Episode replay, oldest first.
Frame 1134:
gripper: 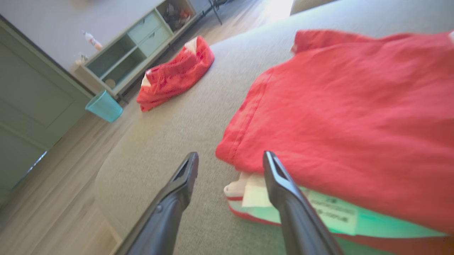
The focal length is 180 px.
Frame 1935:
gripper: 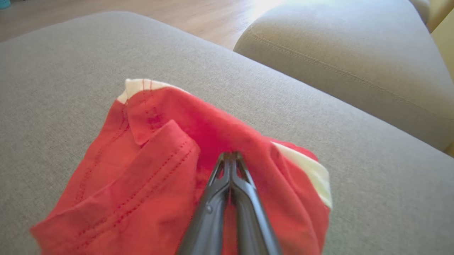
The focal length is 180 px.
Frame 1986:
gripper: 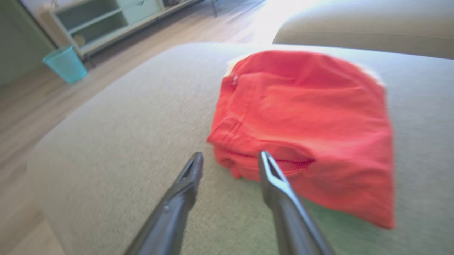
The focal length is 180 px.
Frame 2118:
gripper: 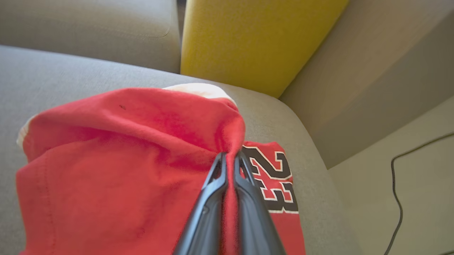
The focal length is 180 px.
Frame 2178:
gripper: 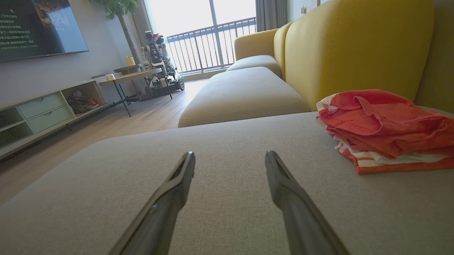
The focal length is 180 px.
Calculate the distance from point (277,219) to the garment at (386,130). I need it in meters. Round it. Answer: 0.2 metres.
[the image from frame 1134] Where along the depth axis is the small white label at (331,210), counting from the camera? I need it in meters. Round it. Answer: 0.1 metres.
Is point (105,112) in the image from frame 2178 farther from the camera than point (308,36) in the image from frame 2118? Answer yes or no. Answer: Yes.
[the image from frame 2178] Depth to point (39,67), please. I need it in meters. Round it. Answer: 2.0 metres.
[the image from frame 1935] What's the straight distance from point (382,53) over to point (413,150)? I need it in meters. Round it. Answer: 0.3 metres.
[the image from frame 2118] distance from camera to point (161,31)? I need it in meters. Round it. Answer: 0.5 metres.
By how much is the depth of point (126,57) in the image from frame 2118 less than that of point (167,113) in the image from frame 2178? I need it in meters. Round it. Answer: 1.7 metres.
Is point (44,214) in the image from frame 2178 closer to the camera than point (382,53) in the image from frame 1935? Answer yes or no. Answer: Yes.
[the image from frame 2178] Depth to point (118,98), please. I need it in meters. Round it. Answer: 2.7 metres.
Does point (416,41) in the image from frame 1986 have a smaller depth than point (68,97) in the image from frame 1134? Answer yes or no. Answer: Yes.
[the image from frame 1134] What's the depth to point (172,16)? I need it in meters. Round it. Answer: 2.3 metres.
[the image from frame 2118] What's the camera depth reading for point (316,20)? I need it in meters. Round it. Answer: 0.3 metres.
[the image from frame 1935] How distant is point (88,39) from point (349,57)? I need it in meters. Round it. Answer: 0.5 metres.
